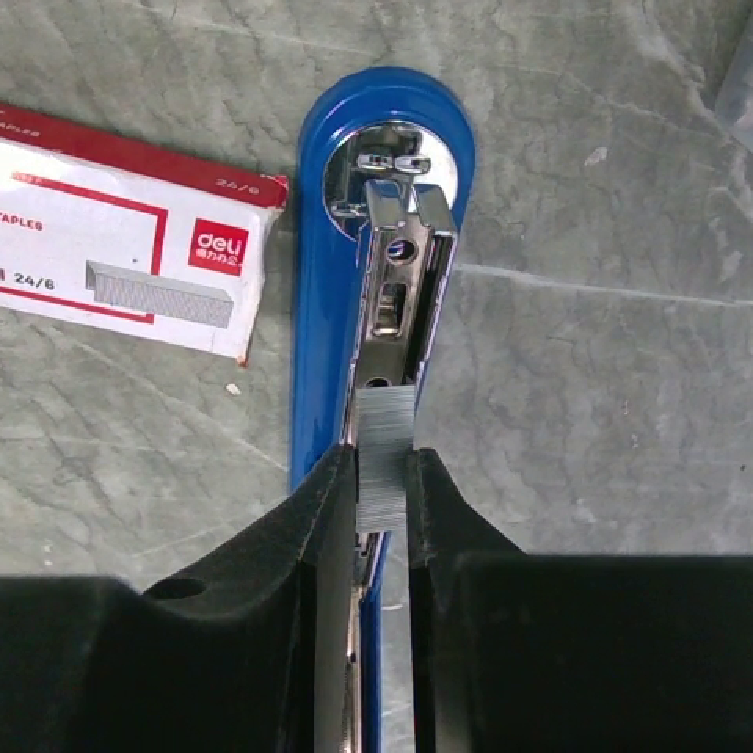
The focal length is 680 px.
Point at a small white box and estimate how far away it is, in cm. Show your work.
Location: (68, 223)
Edges: (45, 315), (91, 129)
Size in the image = √((91 − 45)² + (315 − 129)²) = 192 px
Real size ≈ 3.8 cm
Depth = focal length × real size / size in the image = 680 × 3.8 / 192 = 13.5 cm
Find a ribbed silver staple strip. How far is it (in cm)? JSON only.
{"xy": [386, 403], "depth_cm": 13.6}
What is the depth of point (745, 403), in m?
0.22
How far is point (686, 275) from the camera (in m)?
0.18
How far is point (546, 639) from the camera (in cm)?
3.2
